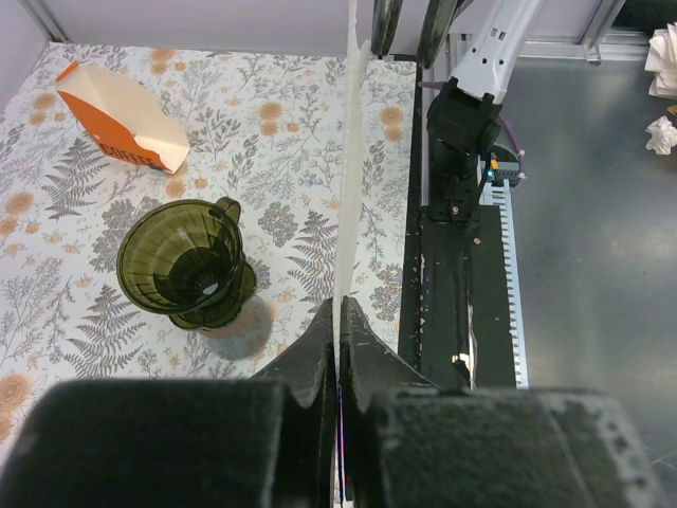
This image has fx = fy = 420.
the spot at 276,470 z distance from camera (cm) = 3.7
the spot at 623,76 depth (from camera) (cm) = 70.5
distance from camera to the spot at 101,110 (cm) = 54.9
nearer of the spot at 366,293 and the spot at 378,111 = spot at 366,293
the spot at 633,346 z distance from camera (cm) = 50.1
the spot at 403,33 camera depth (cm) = 76.3
